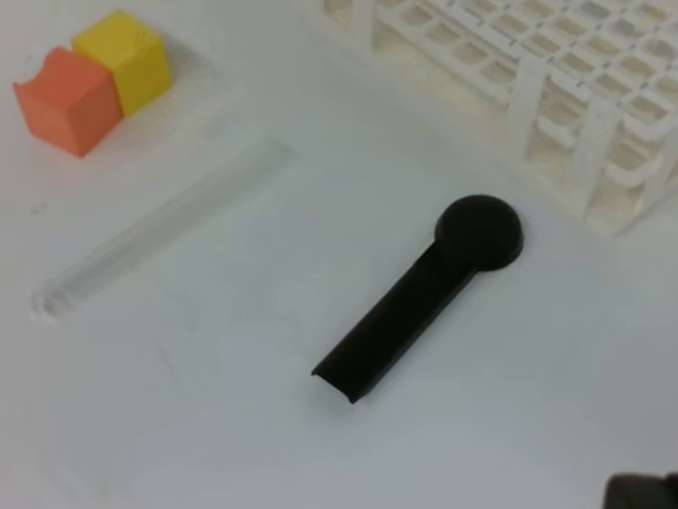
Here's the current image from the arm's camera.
From the viewpoint of this photo, the spot at pixel (215, 260) is 422 mm away.
Of the spot at pixel (483, 463) and the spot at pixel (477, 174), the one nearer the lens is the spot at pixel (483, 463).
In the real scene, the spot at pixel (215, 260) and the spot at pixel (420, 152) are separated by 125 mm, point to point.
The direct distance between the spot at pixel (662, 99) and the spot at pixel (70, 464) works out to 295 mm.
For the spot at pixel (538, 284) versus the spot at pixel (70, 464), the deeper object is the spot at pixel (538, 284).
Measured from the camera, the spot at pixel (662, 99) is 393 mm away.
